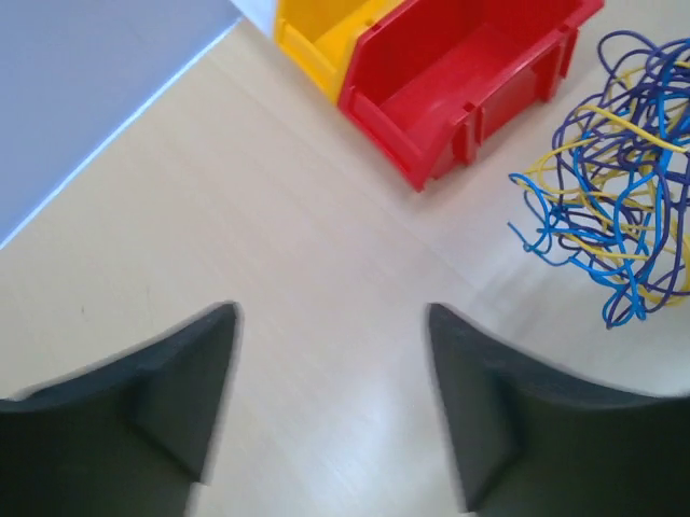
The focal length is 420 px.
Question: please estimate depth for pixel (152, 80)
(in cm)
Answer: 49.6 cm

Question: Pixel (530, 298) or pixel (71, 291): which one is nearer the camera?
Answer: Pixel (530, 298)

Question: Please tell me the depth of pixel (153, 187) as seen from the camera. (in cm)
Answer: 45.8 cm

Question: Please report how much more distance separates the camera from pixel (124, 198) than from pixel (463, 417). (in cm)
Answer: 37.8 cm

Question: How far into the scene is pixel (136, 268), counting from the camera (cm)?
Answer: 42.9 cm

Question: Checking: how far is pixel (124, 198) from pixel (530, 298) (cm)?
Answer: 42.5 cm

